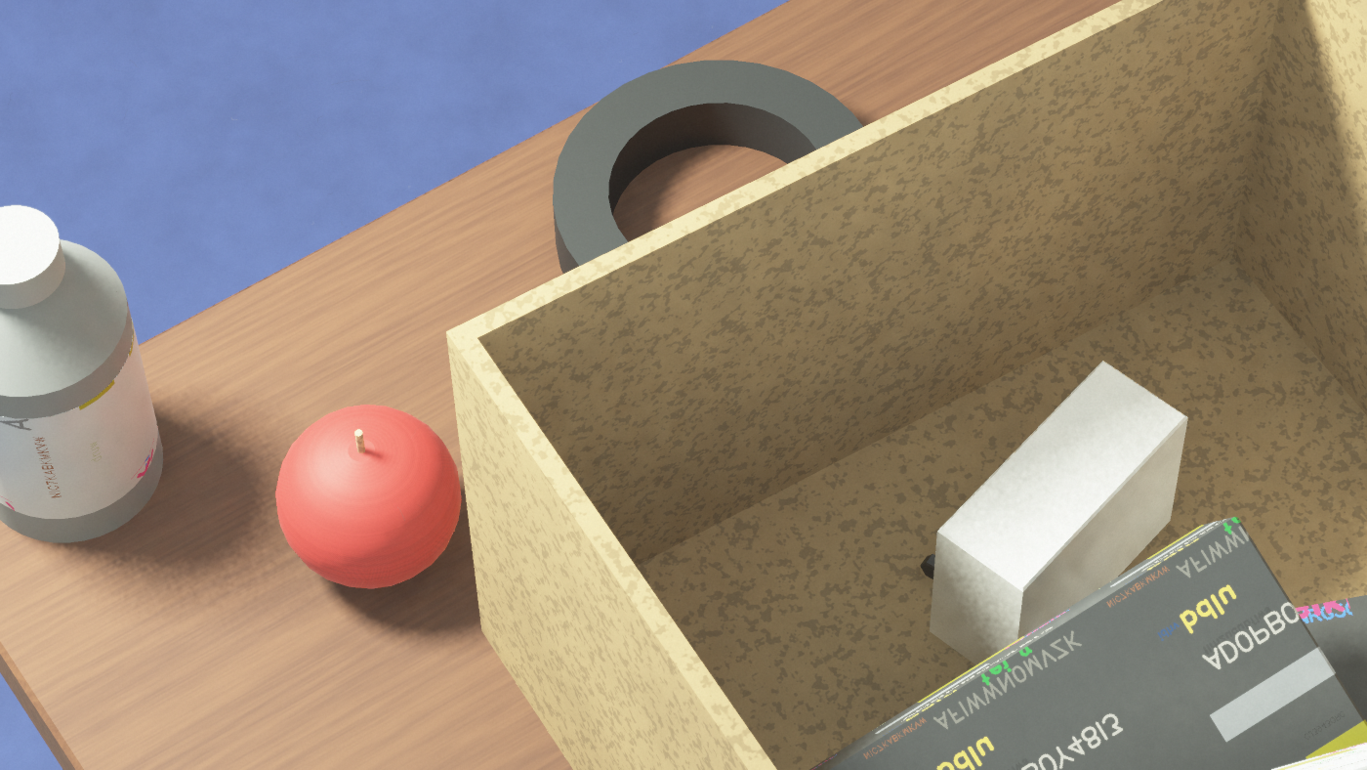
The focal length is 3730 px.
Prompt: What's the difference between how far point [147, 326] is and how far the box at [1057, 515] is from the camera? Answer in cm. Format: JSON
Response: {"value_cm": 123.5}

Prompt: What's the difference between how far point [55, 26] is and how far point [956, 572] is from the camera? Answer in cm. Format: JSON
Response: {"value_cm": 136.7}

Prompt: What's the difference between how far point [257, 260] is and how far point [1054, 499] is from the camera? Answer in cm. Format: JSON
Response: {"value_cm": 126.0}

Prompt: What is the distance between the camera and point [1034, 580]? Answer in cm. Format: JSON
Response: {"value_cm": 114.4}

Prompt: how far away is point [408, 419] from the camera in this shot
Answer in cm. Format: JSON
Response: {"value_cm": 120.1}

